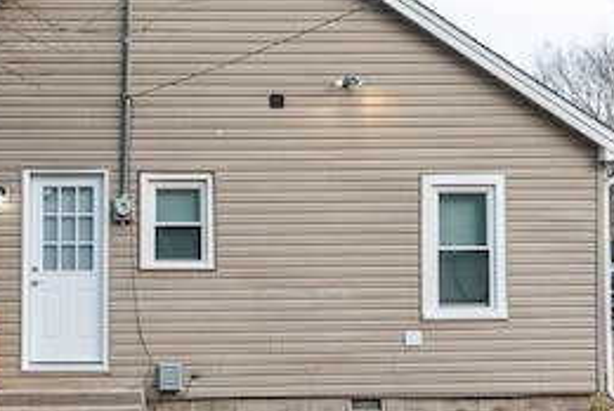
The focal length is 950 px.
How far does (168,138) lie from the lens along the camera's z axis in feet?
30.5

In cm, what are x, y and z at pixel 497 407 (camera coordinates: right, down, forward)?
(190, 203, 953)

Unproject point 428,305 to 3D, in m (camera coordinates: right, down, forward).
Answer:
(1.20, 1.00, 9.45)

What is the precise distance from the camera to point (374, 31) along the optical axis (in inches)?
377

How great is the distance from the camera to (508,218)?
31.4 feet

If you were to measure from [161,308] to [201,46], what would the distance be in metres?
2.60

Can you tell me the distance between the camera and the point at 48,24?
919cm

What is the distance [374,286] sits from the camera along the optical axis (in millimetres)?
9421

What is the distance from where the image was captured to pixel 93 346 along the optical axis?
29.9 ft

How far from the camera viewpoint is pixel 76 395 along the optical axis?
8634mm

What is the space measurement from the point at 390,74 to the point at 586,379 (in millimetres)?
3634

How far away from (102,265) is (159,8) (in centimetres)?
259

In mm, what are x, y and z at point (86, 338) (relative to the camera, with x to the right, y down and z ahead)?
(-2148, 1297, 9111)

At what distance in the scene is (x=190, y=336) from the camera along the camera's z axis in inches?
361

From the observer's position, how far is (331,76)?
952cm

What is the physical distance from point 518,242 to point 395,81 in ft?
6.60

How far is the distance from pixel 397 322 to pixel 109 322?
2.82m

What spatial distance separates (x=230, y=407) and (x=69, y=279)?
6.56 ft
